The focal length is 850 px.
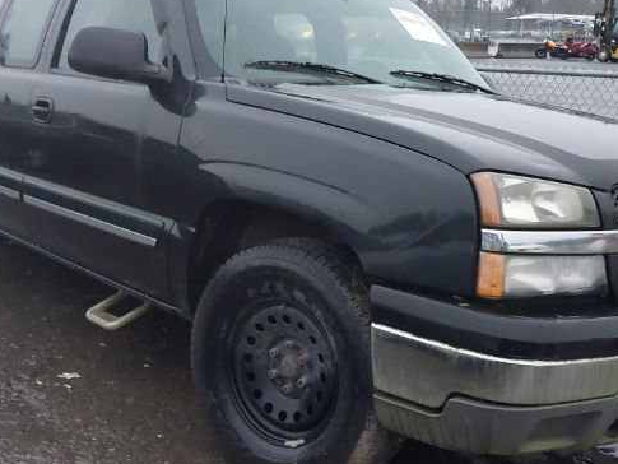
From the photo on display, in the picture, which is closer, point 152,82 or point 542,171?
point 542,171

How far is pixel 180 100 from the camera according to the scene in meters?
3.19

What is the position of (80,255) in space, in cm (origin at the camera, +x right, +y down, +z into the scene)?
(-102, 11, 380)

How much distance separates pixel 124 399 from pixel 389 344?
5.37ft

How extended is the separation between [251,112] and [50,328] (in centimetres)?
212

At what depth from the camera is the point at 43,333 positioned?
437 cm

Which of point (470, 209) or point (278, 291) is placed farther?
point (278, 291)

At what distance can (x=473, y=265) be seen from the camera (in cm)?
230

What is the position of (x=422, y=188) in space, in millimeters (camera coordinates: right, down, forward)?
(320, -124, 2384)

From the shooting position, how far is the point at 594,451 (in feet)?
10.9

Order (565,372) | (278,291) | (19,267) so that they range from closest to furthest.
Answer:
(565,372), (278,291), (19,267)

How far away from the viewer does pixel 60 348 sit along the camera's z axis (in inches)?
164

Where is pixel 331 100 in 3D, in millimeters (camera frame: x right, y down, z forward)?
(78, -448, 2881)

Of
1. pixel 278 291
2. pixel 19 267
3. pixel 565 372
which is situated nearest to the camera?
pixel 565 372

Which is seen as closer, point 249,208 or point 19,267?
point 249,208

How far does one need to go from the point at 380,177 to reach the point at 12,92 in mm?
2444

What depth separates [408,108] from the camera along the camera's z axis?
287cm

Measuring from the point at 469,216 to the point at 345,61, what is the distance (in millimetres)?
1477

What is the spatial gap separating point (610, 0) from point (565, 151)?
42754 millimetres

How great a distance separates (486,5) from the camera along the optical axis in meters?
75.2

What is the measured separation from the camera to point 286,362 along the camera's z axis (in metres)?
2.82

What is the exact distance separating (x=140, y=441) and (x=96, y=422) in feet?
0.85

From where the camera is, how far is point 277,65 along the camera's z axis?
3362mm
